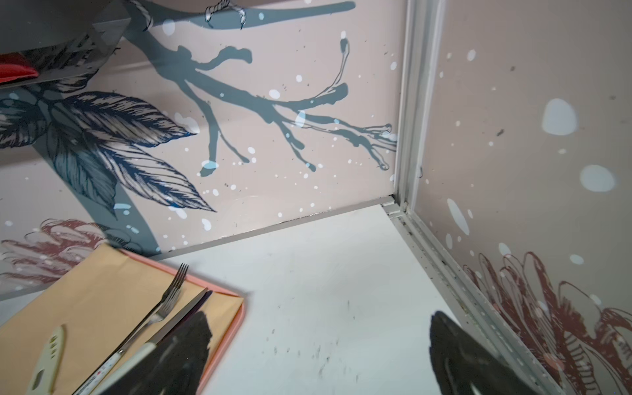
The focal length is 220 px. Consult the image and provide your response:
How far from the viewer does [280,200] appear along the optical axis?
0.495 meters

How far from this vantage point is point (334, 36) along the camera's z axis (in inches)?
14.34

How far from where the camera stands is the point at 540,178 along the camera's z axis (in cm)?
24.1

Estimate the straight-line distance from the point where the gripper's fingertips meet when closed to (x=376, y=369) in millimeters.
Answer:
241

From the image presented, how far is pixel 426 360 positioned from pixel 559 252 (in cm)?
18.6

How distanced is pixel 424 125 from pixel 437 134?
38 mm

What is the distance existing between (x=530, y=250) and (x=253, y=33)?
1.546ft

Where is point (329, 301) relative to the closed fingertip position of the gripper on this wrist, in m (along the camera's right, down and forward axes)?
(0.023, 0.099, 0.246)

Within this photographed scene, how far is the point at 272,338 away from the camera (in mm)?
308

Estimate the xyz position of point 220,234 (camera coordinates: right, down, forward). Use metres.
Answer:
(-0.210, 0.079, 0.496)

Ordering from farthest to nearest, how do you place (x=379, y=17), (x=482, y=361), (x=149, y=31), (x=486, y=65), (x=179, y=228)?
(x=179, y=228), (x=379, y=17), (x=149, y=31), (x=486, y=65), (x=482, y=361)

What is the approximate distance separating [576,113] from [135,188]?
2.064ft

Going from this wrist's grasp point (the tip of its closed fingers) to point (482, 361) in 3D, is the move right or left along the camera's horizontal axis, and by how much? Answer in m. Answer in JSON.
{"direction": "right", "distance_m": 0.048}

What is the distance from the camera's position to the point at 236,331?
1.041ft

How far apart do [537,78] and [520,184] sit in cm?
10.8

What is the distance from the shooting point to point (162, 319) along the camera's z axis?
332 mm

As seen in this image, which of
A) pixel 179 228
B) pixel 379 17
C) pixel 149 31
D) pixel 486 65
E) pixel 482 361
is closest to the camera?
pixel 482 361

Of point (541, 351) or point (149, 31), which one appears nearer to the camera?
point (541, 351)

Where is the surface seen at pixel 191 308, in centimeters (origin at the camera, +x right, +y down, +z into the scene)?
(-18.9, 16.0, 34.0)

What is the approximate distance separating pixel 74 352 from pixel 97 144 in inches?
11.76

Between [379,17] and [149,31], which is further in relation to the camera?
[379,17]

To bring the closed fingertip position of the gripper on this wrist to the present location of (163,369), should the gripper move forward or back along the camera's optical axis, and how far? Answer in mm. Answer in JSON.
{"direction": "back", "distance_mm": 24}

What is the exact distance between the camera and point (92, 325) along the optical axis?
1.121 ft

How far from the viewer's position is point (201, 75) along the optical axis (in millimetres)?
359

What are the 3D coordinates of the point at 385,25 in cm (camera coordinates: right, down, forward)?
(11.9, -26.6, 37.0)

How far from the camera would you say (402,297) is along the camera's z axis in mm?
333
